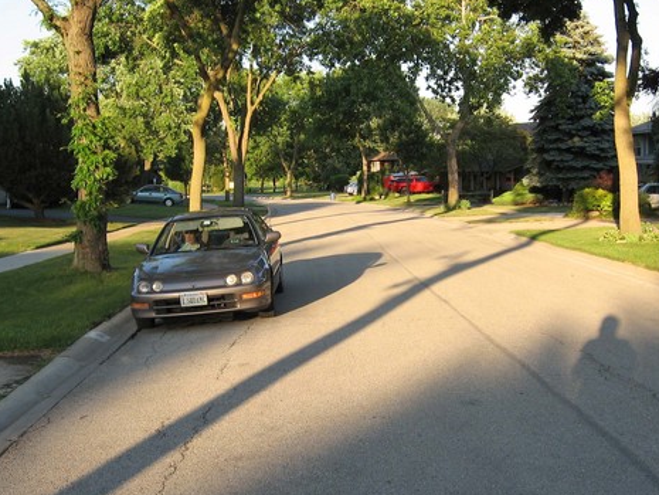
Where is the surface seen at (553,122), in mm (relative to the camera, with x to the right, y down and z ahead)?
(12970, -7215, 44851)

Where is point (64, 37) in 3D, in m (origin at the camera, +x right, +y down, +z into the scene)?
(-4.76, -3.76, 14.30)

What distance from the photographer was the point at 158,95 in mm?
41375

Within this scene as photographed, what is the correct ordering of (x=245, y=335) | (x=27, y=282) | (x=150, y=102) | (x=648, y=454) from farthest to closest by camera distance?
(x=150, y=102)
(x=27, y=282)
(x=245, y=335)
(x=648, y=454)

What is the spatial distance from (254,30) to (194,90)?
14.9 metres

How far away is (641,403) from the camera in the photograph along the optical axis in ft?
19.0

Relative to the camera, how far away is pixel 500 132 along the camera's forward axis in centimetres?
6001

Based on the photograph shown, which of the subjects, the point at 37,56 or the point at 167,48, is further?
the point at 37,56

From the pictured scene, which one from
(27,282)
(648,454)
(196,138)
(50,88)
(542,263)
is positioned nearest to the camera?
(648,454)

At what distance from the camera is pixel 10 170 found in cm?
2878

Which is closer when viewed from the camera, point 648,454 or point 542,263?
point 648,454

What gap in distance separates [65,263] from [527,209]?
31.3 meters

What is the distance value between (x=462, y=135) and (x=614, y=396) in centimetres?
5425

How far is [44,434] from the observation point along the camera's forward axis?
575cm

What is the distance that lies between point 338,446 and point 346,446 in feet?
0.19

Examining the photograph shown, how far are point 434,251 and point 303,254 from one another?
3.31 metres

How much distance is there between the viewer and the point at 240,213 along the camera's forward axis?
11.6 m

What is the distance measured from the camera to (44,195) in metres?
30.6

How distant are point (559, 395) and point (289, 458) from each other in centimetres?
243

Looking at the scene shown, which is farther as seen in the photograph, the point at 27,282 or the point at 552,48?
the point at 552,48

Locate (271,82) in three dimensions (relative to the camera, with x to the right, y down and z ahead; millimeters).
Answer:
(-2681, -7620, 36508)

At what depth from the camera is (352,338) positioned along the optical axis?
8.75m

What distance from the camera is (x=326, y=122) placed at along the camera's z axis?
4362 centimetres
